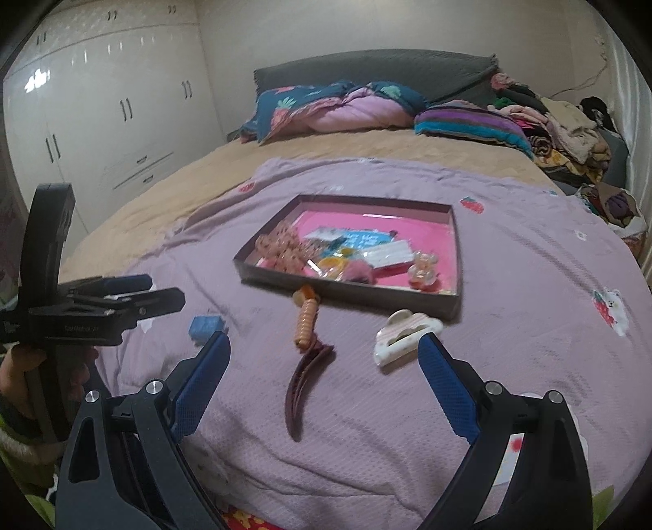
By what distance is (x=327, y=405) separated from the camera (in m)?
0.211

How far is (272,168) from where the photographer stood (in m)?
0.734

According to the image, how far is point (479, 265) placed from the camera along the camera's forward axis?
12.51 inches

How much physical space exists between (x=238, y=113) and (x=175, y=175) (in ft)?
5.578

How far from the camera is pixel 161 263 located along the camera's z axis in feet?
1.450

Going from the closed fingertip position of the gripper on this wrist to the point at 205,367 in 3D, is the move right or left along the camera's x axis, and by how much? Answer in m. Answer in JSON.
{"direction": "left", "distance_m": 0.048}

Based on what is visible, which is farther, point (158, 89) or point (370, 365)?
point (158, 89)

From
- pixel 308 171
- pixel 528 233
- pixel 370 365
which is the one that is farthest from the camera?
pixel 308 171

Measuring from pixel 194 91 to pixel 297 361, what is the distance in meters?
3.025

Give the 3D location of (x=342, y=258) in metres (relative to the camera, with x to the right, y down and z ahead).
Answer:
(0.025, -0.014, 0.352)

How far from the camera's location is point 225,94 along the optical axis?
219.1cm

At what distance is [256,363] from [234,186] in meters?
0.657

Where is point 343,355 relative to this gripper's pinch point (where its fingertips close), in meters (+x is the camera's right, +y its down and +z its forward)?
(0.019, 0.055, 0.123)

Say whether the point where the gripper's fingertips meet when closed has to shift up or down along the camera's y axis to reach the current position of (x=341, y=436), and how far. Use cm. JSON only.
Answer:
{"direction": "down", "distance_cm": 11.3}

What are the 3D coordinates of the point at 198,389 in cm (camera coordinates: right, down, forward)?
(-4.7, 4.6, 7.7)

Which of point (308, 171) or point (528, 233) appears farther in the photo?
point (308, 171)

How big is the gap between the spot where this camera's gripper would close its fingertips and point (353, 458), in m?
0.135

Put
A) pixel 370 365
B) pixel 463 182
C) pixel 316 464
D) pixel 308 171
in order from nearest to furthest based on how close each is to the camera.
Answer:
pixel 316 464, pixel 370 365, pixel 463 182, pixel 308 171

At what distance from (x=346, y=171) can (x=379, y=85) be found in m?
0.926

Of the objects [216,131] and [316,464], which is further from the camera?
[216,131]

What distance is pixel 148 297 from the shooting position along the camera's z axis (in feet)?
0.463

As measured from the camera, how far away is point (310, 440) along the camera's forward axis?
18.7 cm

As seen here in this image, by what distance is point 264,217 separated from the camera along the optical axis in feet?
1.660

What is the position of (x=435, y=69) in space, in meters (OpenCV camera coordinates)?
(0.879, -1.566, 1.361)

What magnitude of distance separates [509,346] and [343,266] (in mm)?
239

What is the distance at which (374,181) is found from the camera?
584 mm

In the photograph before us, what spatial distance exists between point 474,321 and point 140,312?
323mm
